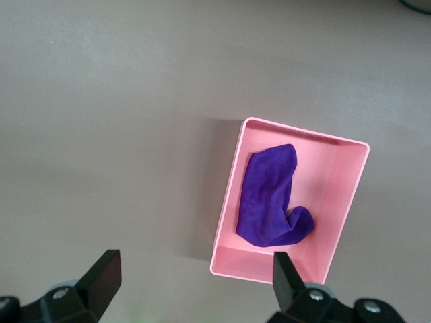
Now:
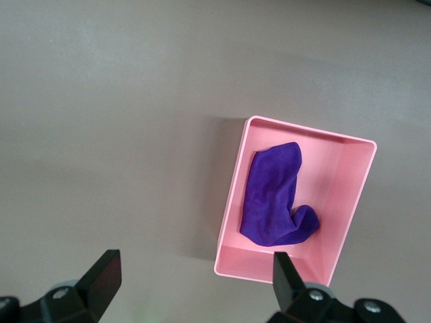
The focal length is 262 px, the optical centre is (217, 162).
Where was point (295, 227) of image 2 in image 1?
[291, 227]
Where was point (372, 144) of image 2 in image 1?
[365, 146]
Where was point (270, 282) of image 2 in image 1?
[268, 282]
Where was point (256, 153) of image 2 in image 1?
[252, 154]
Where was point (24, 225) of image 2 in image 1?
[22, 225]
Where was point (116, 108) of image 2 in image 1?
[114, 109]
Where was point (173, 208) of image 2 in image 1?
[170, 208]
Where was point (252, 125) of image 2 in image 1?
[248, 127]
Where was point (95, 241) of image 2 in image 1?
[93, 241]
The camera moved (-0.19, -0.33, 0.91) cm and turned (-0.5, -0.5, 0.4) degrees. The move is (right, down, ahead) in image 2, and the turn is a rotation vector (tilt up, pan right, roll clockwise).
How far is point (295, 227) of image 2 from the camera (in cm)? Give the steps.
In image 1: (291, 227)
Lens distortion: small
Corrected for the turn = (291, 227) rotated by (0.5, 0.5, -0.4) degrees = (294, 224)
Disparity in y = 224 - 227 = -3 px, too small to triangulate
Estimated depth ≈ 56.7 cm
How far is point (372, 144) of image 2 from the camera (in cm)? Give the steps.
In image 1: (365, 146)
Lens distortion: small
Corrected for the turn = (365, 146) rotated by (0.5, 0.5, -0.4) degrees = (368, 143)
Disparity in x = 368 - 372 = -4 px, too small to triangulate
Estimated depth ≈ 46.9 cm
